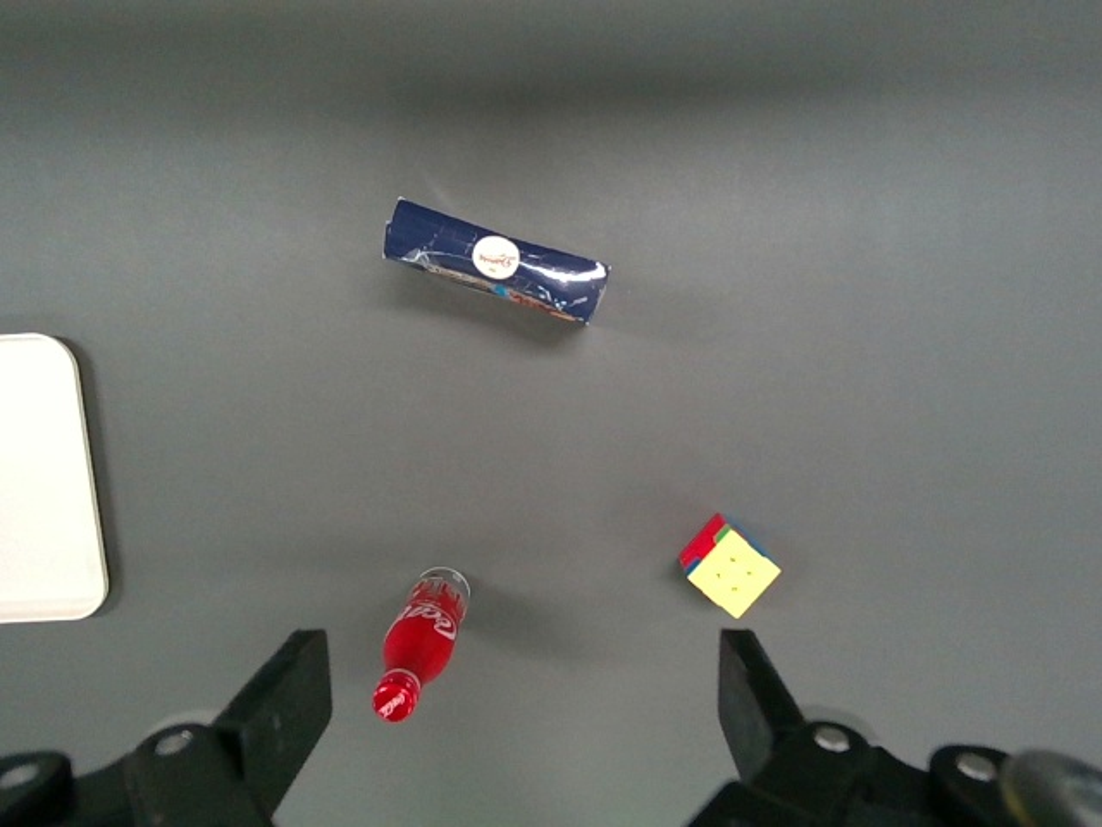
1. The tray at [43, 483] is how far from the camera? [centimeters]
61
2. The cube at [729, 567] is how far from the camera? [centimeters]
56
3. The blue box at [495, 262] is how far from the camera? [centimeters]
46
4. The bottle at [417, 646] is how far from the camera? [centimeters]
49
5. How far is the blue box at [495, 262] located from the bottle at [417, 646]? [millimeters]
284
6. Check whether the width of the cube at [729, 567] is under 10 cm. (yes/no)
Yes.
